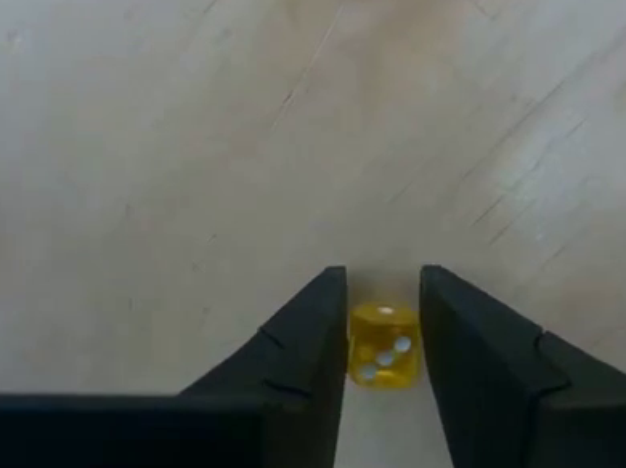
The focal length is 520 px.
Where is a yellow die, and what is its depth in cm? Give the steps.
Location: (382, 324)
Edges: (384, 305), (384, 387)
Apparent size = 387 − 305 = 82 px
Real size ≈ 1.6 cm
Depth = focal length × real size ÷ apparent size = 520 × 1.6 ÷ 82 = 10.1 cm
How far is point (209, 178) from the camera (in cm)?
10.6
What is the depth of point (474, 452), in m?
0.08
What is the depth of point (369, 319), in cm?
10.1
